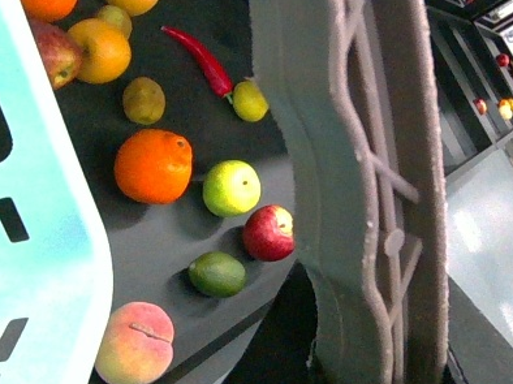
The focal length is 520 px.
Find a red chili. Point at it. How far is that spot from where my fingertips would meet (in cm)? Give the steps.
Where the fingertips would meet: at (357, 243), depth ≈ 10.2 cm
Red chili: at (201, 60), depth ≈ 86.8 cm
Forward = object depth − fingertip depth = 86.8 − 10.2 = 76.6 cm
Right of the fingertips ≈ -19.3 cm
Down from the fingertips ≈ -14.5 cm
Straight-line distance = √(forward² + right² + down²) = √(76.6² + (-19.3)² + (-14.5)²) = 80.3 cm
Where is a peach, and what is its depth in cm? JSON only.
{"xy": [134, 345], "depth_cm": 49.5}
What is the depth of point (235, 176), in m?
0.720
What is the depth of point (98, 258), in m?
0.237
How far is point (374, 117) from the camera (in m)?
0.064
